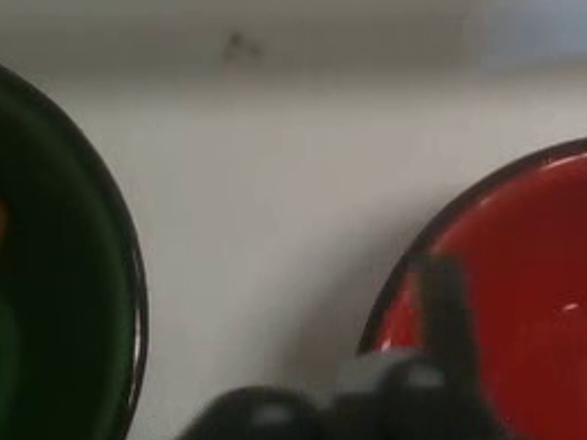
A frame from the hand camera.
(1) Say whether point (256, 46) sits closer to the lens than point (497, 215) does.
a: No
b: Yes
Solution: a
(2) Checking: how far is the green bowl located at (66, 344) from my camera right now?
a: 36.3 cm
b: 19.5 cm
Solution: a
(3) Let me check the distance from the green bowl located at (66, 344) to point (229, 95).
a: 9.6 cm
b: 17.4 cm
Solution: a
